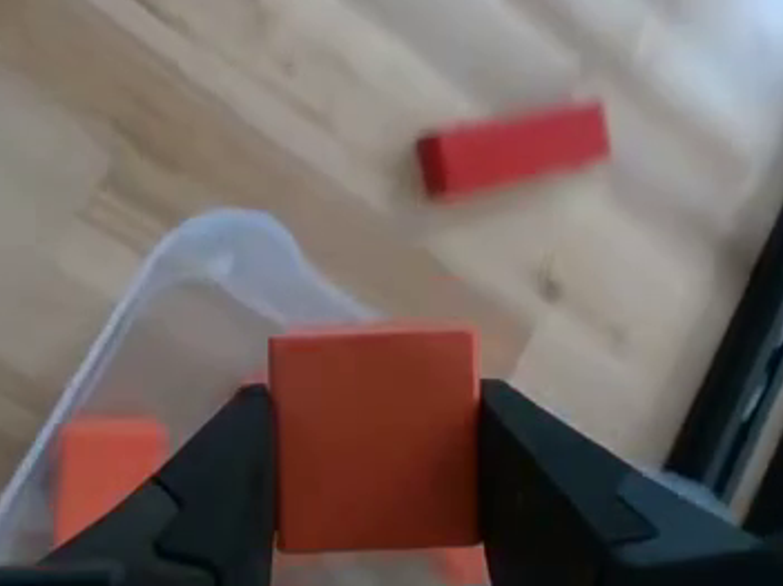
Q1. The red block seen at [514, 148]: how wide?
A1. 2.5cm

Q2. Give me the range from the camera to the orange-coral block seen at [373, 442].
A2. 9.7cm

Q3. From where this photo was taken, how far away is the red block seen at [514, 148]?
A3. 27.3cm

